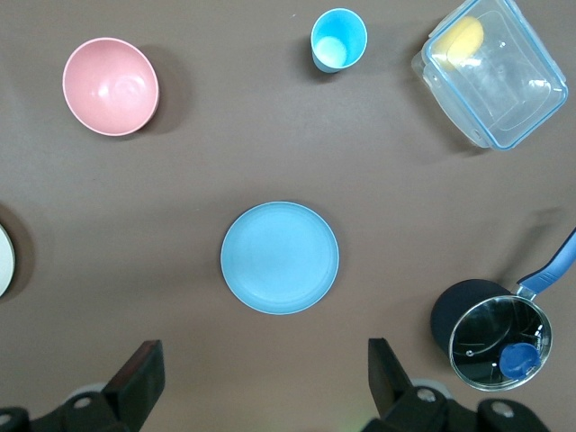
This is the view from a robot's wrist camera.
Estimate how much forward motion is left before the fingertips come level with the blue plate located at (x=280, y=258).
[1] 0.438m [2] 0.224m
[1]
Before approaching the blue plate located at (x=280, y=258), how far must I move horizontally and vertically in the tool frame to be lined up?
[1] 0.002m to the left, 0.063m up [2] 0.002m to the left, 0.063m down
[2]
